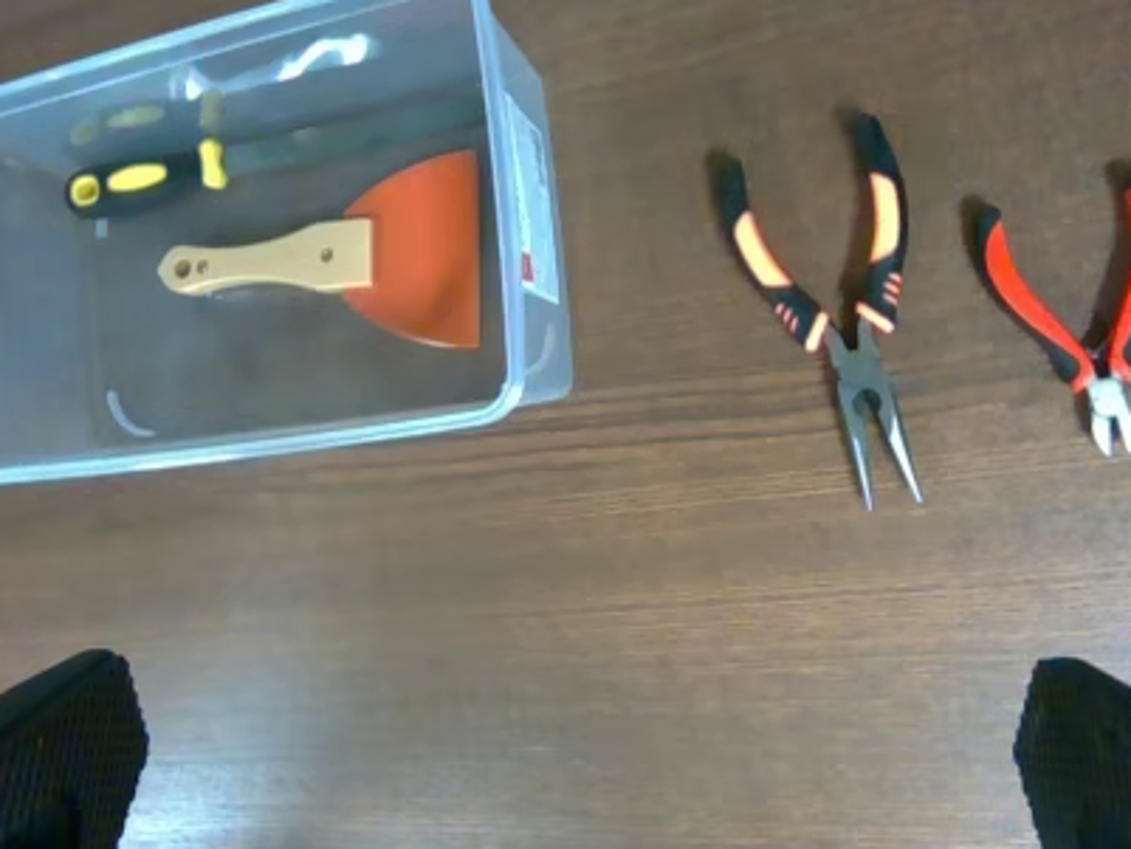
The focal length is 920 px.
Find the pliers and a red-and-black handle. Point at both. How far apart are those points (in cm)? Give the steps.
Pliers: at (864, 385), depth: about 38.7 cm
Red-and-black handle: at (796, 308), depth: about 39.2 cm
Gap in the image plane: about 4.2 cm
Depth gap = 39.2 - 38.7 = 0.5 cm
Distance = sqrt(gap in the image plane^2 + depth gap^2) = sqrt(4.2^2 + 0.5^2) = 4.2 cm
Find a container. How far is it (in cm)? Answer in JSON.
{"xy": [88, 373], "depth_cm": 52.9}
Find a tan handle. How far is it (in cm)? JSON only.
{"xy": [320, 258], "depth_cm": 46.2}
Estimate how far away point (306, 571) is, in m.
0.479
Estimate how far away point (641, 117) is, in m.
0.434
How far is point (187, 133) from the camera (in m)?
0.478
